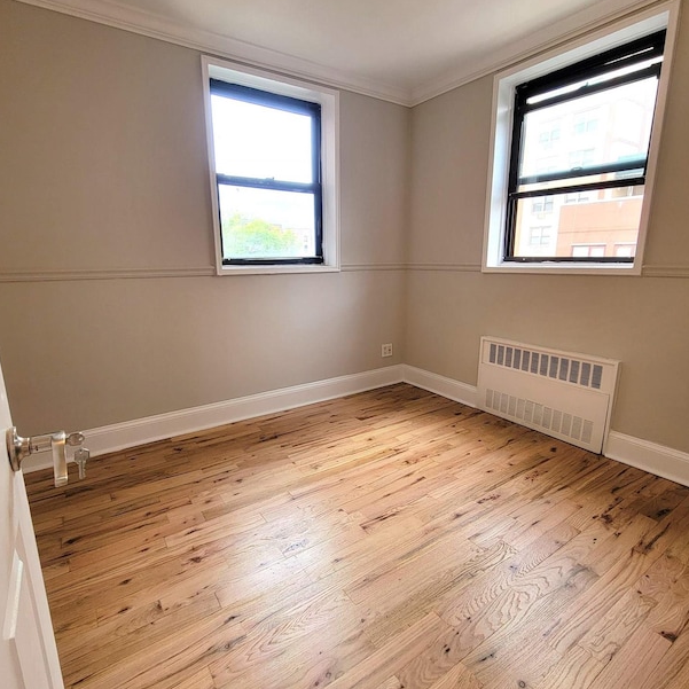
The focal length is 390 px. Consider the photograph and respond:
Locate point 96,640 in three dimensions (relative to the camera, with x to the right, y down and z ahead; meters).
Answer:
(-0.81, 0.97, 1.27)

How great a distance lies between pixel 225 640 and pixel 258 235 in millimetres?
2403

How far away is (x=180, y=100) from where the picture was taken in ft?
7.70

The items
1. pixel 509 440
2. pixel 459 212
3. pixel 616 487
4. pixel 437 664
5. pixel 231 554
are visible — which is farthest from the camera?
pixel 459 212

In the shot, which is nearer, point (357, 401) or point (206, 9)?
point (206, 9)

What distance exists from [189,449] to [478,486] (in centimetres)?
175

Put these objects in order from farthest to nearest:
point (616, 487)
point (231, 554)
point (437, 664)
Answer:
point (616, 487) → point (231, 554) → point (437, 664)

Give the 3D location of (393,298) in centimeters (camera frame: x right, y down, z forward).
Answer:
(46, -42, 358)

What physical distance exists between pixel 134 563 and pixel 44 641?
904 mm

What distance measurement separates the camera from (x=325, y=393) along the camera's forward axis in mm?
3317

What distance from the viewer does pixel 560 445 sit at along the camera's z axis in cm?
250

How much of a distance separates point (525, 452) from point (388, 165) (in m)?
2.48

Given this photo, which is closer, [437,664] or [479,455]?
[437,664]

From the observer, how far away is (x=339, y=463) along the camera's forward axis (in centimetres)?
232

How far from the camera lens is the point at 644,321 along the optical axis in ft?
6.97

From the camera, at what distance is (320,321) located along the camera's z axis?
317 cm

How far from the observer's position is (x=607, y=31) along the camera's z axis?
2.09m

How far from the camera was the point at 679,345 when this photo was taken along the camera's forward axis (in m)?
2.02

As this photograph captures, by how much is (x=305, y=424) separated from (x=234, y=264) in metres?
1.27

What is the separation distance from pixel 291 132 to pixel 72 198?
1.57 meters

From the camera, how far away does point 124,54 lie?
7.10ft

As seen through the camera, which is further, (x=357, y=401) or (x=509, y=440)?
(x=357, y=401)

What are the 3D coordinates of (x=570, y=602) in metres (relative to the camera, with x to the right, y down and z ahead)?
(0.81, 0.93, 1.40)
